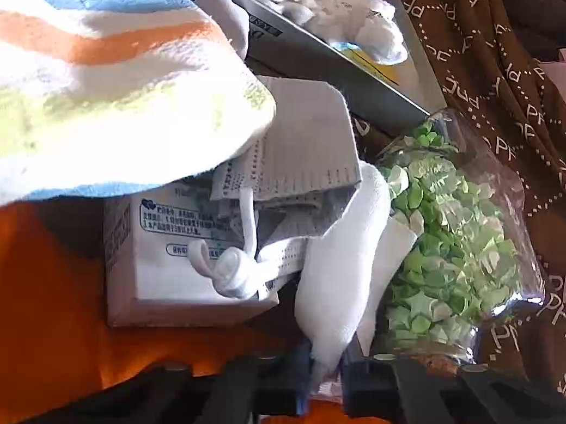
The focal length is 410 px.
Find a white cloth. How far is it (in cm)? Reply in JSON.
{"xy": [332, 294], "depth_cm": 12.0}
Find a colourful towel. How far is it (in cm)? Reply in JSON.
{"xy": [48, 65], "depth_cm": 5.1}
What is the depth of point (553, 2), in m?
0.591
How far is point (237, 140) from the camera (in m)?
0.103
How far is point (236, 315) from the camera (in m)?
0.137
